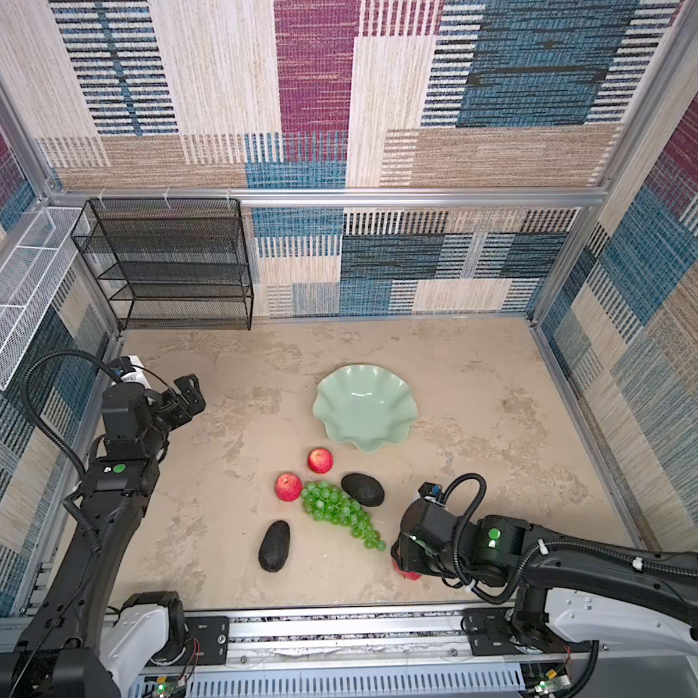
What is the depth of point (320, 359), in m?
1.153
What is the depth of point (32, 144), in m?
0.871
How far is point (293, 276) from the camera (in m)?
1.172
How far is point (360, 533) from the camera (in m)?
0.851
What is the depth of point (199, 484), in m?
0.938
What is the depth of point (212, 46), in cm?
75.3
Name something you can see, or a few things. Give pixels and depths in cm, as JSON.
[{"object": "black wire mesh shelf", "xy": [153, 263], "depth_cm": 112.5}]
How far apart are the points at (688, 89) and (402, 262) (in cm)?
60.3
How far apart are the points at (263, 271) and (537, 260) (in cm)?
70.8
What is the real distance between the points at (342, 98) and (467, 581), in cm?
83.3
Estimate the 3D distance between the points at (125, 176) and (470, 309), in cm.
94.2
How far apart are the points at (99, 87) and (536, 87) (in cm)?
80.1
